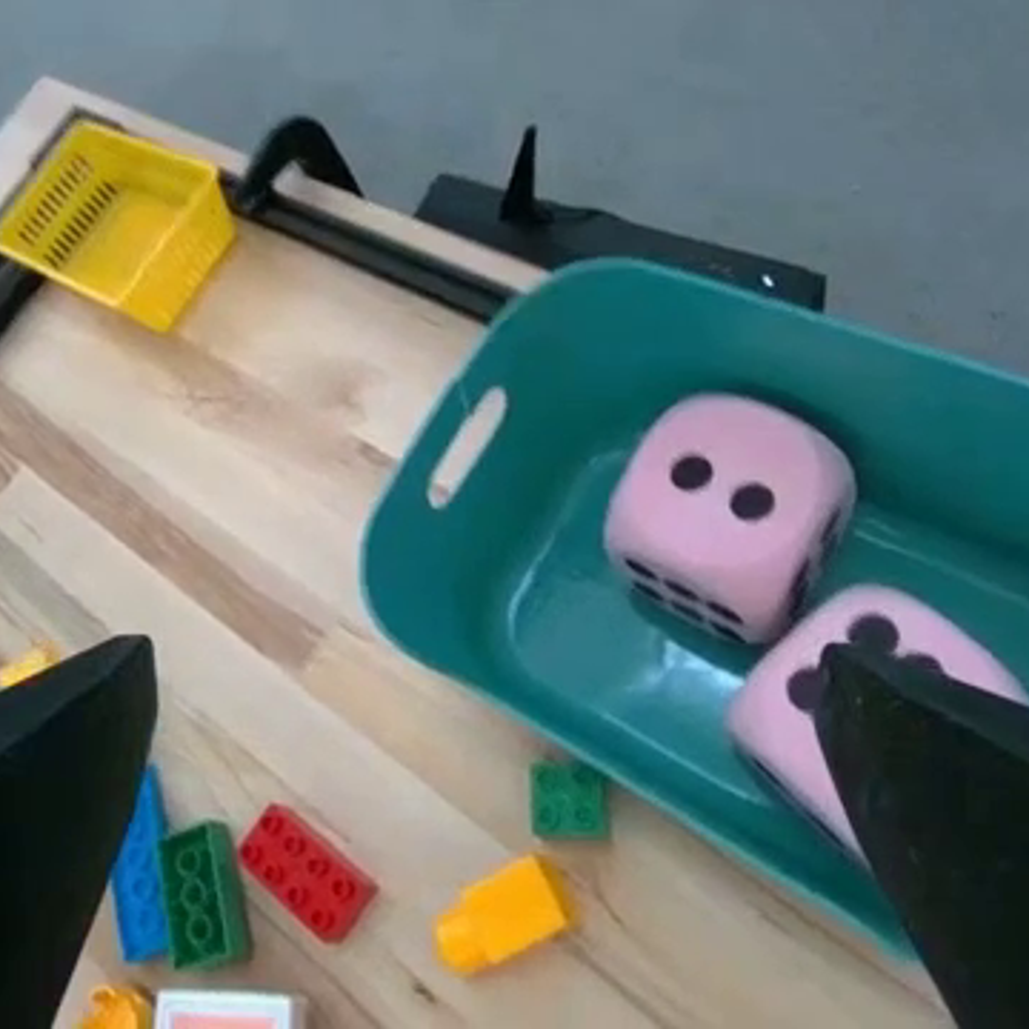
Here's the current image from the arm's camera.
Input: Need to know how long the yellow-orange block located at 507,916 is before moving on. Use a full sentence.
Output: At full length, the yellow-orange block located at 507,916 measures close to 6.1 cm.
